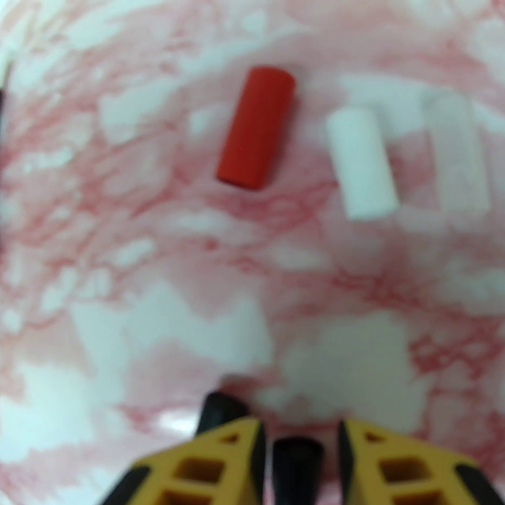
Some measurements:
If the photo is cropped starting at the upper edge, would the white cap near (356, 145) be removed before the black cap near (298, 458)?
Yes.

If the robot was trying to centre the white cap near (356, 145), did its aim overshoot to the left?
Yes.

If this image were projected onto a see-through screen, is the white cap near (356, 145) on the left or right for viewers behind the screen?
Left.

